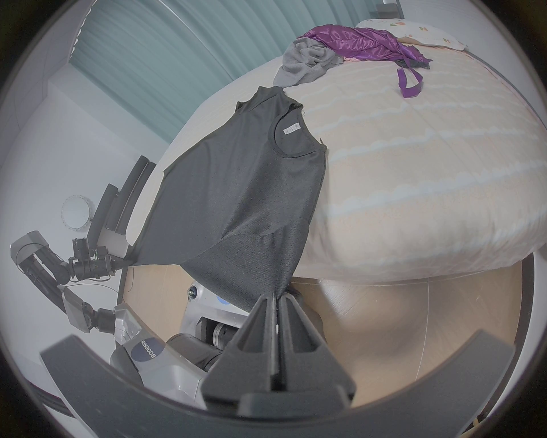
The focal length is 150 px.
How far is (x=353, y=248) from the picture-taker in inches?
5.71

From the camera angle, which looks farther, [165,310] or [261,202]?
[165,310]

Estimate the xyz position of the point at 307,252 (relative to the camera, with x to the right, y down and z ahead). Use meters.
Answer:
(0.041, 0.040, 0.173)

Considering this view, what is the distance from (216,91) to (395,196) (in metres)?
2.077

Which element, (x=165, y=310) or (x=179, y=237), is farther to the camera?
(x=165, y=310)

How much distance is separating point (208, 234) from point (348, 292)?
1.601 ft

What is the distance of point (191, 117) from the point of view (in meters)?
1.071

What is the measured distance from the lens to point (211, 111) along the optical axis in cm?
69.0

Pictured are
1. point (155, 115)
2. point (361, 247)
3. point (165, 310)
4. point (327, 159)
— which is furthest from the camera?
point (155, 115)

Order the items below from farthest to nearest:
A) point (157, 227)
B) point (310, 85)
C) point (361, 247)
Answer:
point (157, 227) → point (310, 85) → point (361, 247)

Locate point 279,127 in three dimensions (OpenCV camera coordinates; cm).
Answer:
(1.2, -17.2, 25.3)

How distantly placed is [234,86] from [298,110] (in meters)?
0.941

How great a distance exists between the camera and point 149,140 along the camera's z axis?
1.780 metres

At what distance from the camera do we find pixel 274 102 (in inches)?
12.54

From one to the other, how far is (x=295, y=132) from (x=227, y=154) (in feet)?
0.523

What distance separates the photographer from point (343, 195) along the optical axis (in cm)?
15.7

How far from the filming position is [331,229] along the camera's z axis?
15.4 centimetres

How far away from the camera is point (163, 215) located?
0.382 metres

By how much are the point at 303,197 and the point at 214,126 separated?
0.538m

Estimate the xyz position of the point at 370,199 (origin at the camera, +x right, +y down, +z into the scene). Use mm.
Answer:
(104, -20, 140)

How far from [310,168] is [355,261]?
127 millimetres

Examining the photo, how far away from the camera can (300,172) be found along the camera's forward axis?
0.187 meters
